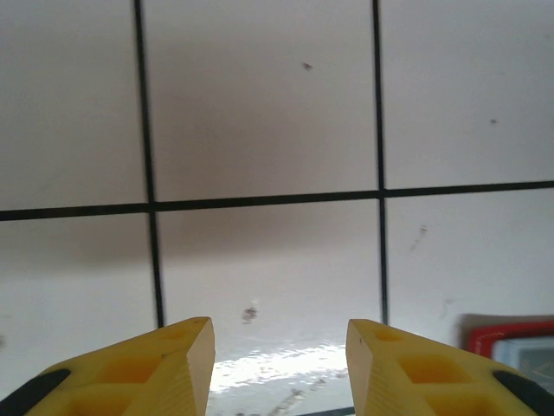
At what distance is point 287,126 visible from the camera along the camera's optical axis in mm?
146

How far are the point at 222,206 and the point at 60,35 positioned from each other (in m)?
0.090

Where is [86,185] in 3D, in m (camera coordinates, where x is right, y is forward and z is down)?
(-0.075, 0.134, -0.010)

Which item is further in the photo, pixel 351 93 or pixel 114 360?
pixel 351 93

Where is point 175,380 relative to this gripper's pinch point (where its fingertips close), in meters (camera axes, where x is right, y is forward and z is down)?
(-0.020, -0.031, -0.003)

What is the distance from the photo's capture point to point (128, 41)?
134 millimetres

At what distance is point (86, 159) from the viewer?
0.438 feet

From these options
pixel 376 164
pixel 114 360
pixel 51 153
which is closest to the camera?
pixel 114 360

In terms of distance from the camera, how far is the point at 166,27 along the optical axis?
13.5cm

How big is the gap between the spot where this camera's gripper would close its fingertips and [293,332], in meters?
0.062

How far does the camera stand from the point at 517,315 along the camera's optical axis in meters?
0.170

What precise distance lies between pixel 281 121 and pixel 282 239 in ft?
0.165

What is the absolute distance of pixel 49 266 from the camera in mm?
134

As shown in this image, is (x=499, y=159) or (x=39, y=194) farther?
(x=499, y=159)

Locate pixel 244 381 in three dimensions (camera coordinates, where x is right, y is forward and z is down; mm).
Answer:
(-14, 149, 75)

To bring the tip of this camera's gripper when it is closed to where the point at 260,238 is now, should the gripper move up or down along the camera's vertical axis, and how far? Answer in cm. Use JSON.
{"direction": "up", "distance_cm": 2.2}

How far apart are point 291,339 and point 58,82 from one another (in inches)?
5.56

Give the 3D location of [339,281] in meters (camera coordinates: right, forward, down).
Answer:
(0.029, 0.154, 0.032)

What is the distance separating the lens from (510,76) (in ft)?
0.530

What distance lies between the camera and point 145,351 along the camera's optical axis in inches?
2.79

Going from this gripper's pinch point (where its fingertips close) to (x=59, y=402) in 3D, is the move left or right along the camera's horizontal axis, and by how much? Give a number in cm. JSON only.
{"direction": "left", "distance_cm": 3.6}

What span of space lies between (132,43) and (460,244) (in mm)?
169

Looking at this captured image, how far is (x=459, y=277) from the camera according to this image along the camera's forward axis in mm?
164

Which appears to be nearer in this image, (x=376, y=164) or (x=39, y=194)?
(x=39, y=194)

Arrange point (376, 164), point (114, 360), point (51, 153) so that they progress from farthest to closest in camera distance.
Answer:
point (376, 164) > point (51, 153) > point (114, 360)

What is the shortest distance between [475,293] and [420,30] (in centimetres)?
12.6

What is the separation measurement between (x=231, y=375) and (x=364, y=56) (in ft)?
0.495
